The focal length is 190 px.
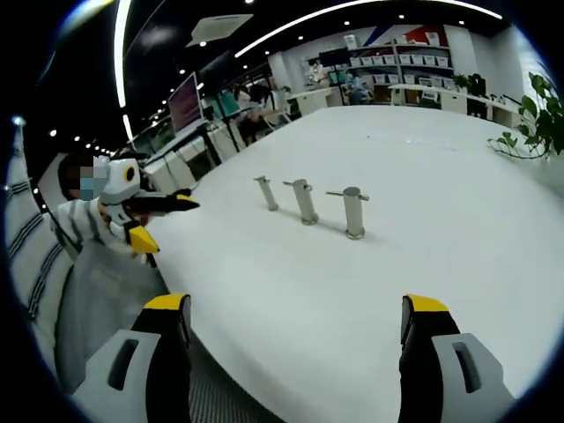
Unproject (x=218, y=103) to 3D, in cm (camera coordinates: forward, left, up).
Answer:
(161.0, 75.3, 118.2)

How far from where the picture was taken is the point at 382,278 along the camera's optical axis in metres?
0.173

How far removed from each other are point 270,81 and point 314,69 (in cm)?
204.6

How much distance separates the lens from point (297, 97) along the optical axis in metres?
3.021

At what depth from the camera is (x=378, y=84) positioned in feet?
11.922

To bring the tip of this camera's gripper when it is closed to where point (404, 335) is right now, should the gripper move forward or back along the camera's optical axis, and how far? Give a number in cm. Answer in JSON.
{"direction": "back", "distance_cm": 5.7}

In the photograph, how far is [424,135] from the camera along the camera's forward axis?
0.412 metres

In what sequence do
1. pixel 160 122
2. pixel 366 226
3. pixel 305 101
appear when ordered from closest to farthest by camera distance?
pixel 366 226, pixel 305 101, pixel 160 122

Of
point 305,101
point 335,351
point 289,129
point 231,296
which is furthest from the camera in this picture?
point 305,101

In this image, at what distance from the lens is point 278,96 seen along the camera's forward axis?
2.172m

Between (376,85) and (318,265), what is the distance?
5340 mm

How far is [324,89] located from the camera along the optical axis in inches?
124.20

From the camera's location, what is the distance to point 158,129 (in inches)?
150.59

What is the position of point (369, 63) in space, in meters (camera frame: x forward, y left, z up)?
(3.358, -2.067, 3.981)

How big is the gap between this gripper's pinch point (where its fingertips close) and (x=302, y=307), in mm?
62

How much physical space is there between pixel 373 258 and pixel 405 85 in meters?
3.438

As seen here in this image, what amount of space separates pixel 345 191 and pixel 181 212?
0.431m

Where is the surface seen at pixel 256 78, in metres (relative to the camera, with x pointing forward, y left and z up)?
(4.704, 1.068, 4.338)

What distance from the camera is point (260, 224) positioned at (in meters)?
0.306

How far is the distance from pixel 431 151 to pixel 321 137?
1.150 ft

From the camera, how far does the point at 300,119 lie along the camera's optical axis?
90.3cm

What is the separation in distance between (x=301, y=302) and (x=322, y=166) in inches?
11.90

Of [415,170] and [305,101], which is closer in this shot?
[415,170]

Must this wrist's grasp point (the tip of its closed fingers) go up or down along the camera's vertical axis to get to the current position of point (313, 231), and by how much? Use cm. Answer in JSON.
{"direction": "up", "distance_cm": 4.0}

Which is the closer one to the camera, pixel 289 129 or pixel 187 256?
pixel 187 256

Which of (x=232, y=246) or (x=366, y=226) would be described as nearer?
(x=366, y=226)

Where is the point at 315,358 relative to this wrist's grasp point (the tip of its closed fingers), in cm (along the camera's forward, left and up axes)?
(0.6, -1.9, -6.6)
